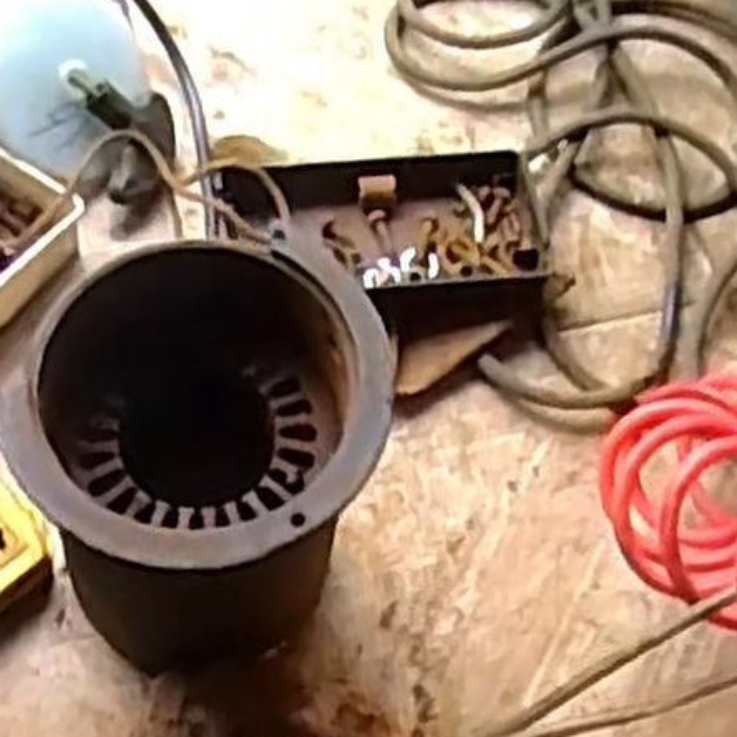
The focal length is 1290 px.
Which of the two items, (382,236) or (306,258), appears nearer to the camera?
(306,258)

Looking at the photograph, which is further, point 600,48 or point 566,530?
point 600,48

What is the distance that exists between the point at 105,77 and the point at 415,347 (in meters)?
0.236

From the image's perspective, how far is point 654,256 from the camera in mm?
772

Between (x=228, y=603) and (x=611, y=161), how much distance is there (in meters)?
0.361

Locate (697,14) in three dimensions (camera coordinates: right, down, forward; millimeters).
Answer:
(224, -240, 864)

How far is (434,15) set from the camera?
2.748ft

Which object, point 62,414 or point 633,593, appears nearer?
point 62,414

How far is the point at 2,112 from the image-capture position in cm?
69.1

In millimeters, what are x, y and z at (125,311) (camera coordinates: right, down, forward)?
(-100, -24, 530)

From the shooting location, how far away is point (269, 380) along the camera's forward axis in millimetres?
550

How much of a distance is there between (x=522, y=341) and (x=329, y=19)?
26.3 centimetres

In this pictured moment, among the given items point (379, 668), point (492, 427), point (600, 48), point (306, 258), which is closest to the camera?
point (306, 258)

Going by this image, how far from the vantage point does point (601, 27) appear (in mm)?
828

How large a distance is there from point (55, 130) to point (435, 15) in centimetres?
27.1

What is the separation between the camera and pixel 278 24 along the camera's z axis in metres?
0.825

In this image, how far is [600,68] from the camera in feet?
2.700

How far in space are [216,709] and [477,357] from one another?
0.235 metres

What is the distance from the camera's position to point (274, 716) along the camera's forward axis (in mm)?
584

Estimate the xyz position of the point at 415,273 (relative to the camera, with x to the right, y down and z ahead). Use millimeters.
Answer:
(26, -54, 722)

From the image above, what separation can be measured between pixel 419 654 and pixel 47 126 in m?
0.348

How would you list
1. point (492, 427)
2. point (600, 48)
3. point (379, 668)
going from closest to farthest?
point (379, 668) → point (492, 427) → point (600, 48)

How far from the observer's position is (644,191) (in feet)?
2.594
